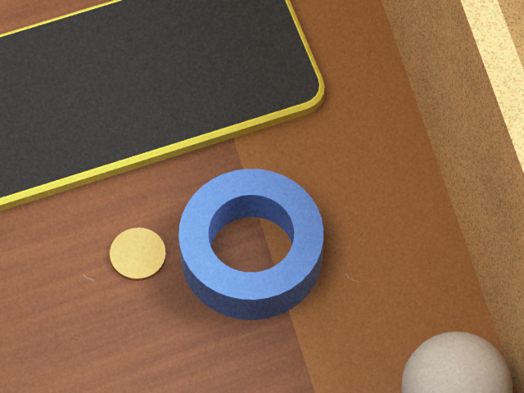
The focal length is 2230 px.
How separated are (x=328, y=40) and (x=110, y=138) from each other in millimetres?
98

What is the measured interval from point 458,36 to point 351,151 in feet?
0.344

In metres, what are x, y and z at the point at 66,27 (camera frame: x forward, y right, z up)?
(0.880, -0.077, 0.067)

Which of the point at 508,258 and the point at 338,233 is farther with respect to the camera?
the point at 338,233

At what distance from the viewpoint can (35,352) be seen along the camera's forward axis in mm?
827

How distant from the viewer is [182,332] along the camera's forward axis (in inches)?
32.70

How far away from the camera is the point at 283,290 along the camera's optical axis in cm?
81.7

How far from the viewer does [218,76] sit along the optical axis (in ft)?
2.852

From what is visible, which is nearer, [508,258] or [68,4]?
[508,258]

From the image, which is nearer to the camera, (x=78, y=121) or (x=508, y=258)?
(x=508, y=258)

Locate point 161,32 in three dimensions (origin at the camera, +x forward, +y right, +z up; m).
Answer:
(0.878, -0.040, 0.065)

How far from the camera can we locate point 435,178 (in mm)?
858

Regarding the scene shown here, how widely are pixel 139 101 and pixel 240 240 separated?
0.068m

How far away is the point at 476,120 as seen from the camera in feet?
2.542

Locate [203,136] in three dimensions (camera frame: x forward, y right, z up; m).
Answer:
(0.858, -0.023, 0.023)

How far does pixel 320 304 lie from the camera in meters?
0.835

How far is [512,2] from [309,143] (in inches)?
4.04

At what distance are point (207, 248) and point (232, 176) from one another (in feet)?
0.102

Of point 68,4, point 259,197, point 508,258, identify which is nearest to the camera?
point 508,258

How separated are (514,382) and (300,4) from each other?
0.593 ft

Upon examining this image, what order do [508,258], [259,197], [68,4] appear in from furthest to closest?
[68,4], [259,197], [508,258]

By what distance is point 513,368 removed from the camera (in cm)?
81.5

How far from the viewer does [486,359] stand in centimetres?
78.5
